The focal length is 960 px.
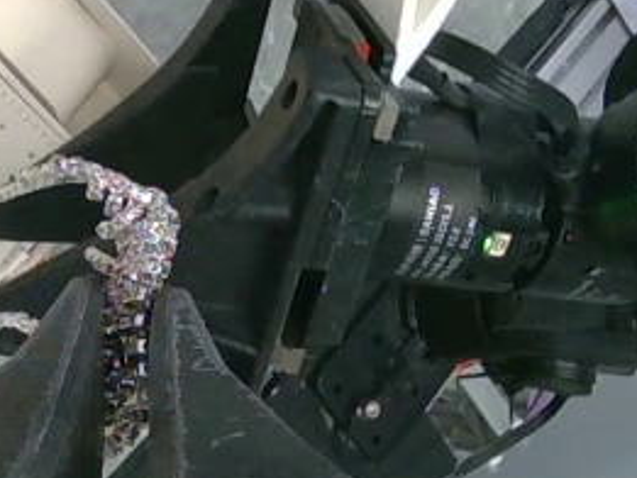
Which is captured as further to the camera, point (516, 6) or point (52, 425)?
point (516, 6)

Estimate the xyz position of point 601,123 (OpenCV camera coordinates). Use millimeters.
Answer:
(74, -31, 266)

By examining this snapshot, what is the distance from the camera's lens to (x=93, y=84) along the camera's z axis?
39.5 centimetres

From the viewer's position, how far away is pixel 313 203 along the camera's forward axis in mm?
226

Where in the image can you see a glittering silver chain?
(120,237)

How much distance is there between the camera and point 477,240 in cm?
26.8

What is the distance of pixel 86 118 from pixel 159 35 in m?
0.12

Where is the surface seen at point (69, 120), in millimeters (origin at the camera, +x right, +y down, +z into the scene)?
(-103, -49, 386)

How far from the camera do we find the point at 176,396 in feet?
0.31

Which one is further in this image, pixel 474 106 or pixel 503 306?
pixel 503 306

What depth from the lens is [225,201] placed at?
227mm

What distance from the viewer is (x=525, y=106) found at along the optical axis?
0.892 ft

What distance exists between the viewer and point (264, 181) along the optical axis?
22.6 centimetres

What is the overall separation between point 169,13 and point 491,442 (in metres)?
0.32

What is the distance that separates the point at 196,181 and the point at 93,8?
0.605ft

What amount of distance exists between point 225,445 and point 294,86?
5.74 inches

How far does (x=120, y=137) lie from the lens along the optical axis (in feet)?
0.95
